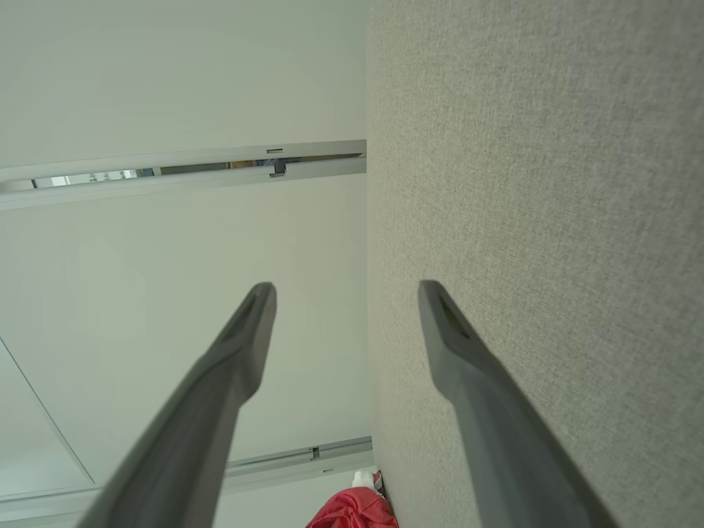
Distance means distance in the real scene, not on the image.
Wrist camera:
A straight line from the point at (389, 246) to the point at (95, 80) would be twenty-eight inches long.
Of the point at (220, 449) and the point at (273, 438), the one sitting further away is the point at (273, 438).
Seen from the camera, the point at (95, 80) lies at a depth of twenty-six inches.
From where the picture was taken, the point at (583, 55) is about five inches away.
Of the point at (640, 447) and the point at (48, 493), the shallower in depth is the point at (640, 447).
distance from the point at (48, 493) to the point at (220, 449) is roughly sixty-two inches
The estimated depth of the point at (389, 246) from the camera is fifteen inches.
